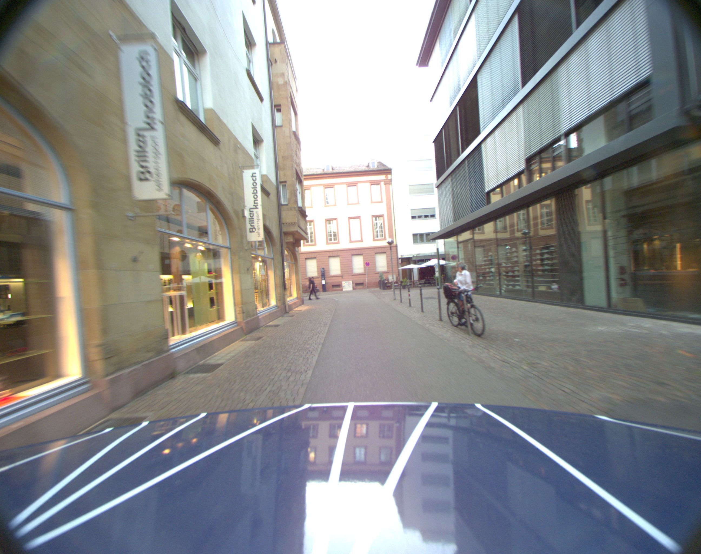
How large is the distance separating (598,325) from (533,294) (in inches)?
220

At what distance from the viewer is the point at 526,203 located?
8900mm

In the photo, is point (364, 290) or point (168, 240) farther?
point (364, 290)

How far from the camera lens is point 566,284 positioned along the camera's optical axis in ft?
25.7

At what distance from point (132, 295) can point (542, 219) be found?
444 inches

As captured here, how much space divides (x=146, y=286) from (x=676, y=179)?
10.8 m

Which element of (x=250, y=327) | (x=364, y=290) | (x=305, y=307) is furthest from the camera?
(x=364, y=290)

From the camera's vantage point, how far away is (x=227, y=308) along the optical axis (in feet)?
22.4

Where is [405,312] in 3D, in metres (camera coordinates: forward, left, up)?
(10.90, -2.37, -1.43)

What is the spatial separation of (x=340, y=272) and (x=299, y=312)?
16.8 metres

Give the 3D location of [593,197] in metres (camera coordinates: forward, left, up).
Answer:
(7.13, -6.99, 2.38)

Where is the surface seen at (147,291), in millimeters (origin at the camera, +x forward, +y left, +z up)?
(3757, 3124, -181)

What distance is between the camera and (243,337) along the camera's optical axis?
6.78 metres

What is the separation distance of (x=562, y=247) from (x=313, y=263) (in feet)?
78.2

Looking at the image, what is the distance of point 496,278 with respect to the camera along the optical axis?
470 inches

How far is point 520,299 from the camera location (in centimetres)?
1013

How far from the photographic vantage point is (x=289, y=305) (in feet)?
41.4

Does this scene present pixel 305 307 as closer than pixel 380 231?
Yes

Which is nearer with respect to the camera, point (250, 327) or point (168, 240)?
point (168, 240)

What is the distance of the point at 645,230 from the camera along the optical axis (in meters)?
15.2

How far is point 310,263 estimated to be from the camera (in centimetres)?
2885

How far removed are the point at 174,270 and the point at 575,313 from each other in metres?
11.0

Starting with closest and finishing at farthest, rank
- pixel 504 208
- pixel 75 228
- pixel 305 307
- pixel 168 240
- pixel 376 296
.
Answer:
pixel 75 228, pixel 168 240, pixel 504 208, pixel 305 307, pixel 376 296
